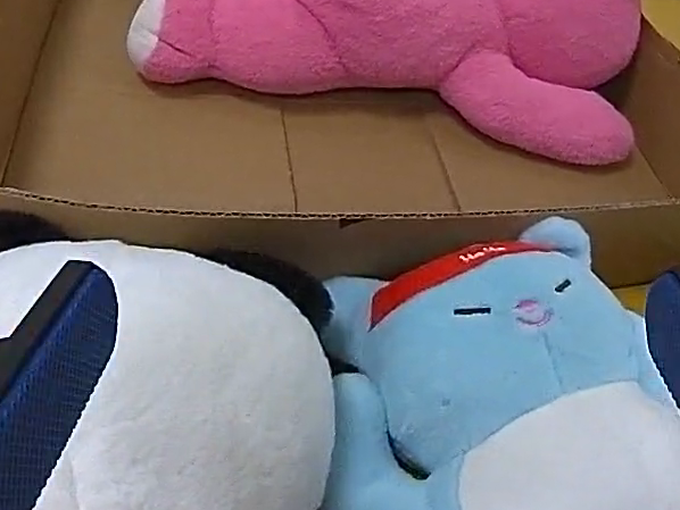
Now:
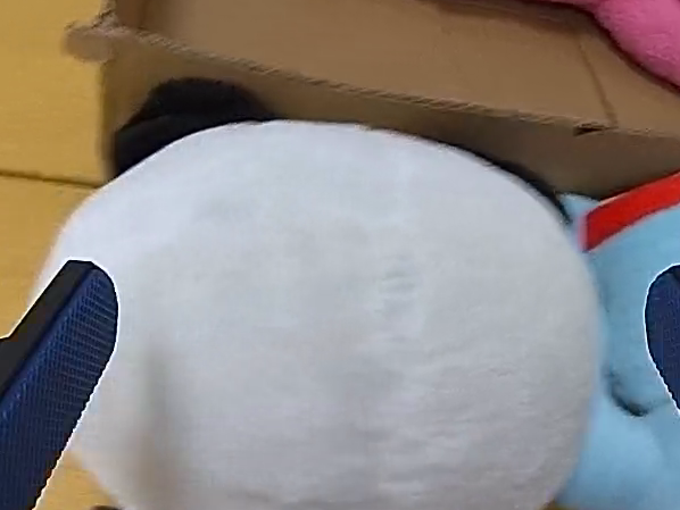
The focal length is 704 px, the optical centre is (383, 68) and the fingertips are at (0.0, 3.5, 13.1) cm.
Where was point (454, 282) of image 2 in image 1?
[131, 362]
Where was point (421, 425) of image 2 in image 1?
[104, 472]
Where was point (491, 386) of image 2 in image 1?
[160, 446]
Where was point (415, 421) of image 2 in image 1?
[100, 469]
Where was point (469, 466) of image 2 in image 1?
[148, 508]
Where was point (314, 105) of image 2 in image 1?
[90, 224]
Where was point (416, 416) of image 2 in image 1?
[100, 465]
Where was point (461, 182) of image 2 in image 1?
[168, 282]
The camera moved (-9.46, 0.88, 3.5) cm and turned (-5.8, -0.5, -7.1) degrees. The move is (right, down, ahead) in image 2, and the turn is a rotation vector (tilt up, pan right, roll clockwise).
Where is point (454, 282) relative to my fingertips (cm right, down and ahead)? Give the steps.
Match in image 1: (131, 362)
Lens distortion: too large to triangulate
Depth by eye: about 15.1 cm
Right of the camera: about 1.6 cm
Down from the camera: about 4.8 cm
From the fingertips = (right, down, depth) - fingertips = (1.6, 4.8, 15.1) - (0.0, 3.5, 13.1) = (1.6, 1.3, 2.0) cm
Is that point where the fingertips would close? no
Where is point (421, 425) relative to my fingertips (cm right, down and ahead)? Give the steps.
Match in image 1: (104, 472)
Lens distortion: too large to triangulate
Depth by eye: about 13.3 cm
Right of the camera: about 0.8 cm
Down from the camera: about 7.4 cm
From the fingertips = (right, down, depth) - fingertips = (0.8, 7.4, 13.3) - (0.0, 3.5, 13.1) = (0.8, 3.9, 0.2) cm
Is that point where the fingertips would close? no
